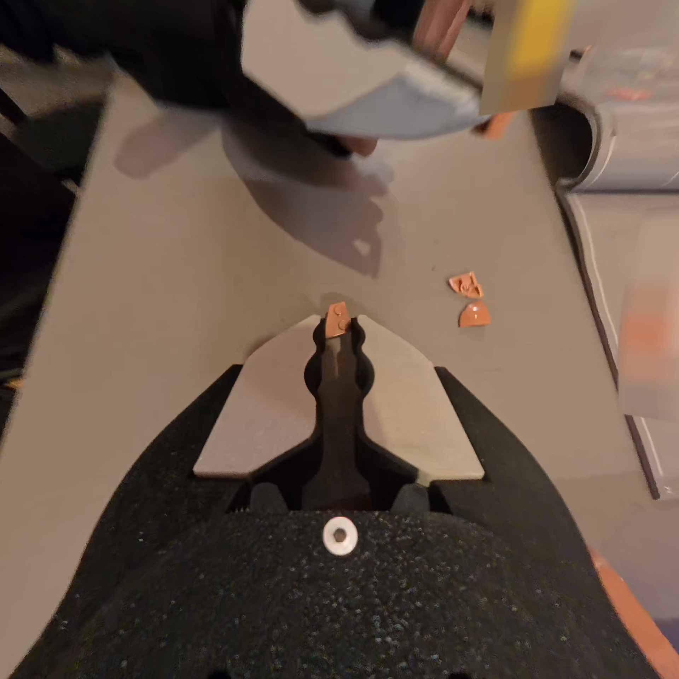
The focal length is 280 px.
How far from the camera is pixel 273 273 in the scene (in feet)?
0.567

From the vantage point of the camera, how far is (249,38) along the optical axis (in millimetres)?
95

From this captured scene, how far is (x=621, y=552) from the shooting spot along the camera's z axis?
0.136 metres

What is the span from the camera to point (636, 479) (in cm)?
14.6

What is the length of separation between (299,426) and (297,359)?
0.093ft

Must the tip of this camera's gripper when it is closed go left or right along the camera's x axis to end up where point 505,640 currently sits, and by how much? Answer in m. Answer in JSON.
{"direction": "right", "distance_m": 0.023}

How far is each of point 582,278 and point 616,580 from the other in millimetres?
156

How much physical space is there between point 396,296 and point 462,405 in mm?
101

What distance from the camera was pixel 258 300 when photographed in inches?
6.60

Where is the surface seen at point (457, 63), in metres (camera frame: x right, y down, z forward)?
(0.096, -0.224, 0.231)

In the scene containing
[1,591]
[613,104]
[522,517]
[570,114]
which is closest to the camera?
[522,517]

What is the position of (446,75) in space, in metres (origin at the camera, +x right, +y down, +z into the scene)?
(0.023, -0.056, 0.061)

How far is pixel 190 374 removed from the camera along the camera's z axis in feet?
0.505

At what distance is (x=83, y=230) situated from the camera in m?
0.175

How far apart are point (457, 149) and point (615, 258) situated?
0.417ft

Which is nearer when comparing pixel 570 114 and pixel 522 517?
pixel 522 517

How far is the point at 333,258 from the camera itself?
6.98 inches

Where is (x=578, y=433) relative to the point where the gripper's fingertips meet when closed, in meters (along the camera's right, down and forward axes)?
(0.128, 0.060, 0.008)

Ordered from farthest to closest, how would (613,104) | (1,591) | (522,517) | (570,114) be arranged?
(570,114) > (613,104) > (1,591) > (522,517)

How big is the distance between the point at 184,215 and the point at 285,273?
0.077 metres

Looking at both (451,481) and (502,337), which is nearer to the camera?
(451,481)

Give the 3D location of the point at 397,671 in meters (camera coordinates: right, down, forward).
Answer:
(0.008, 0.043, 0.037)

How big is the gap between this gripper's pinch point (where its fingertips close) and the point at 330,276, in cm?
4.2

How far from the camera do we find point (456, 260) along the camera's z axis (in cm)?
18.0

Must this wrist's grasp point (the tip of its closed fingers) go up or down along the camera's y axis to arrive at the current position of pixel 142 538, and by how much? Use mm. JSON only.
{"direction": "down", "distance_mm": 46}

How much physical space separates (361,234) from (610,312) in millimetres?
157

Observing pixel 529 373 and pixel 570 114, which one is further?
pixel 570 114
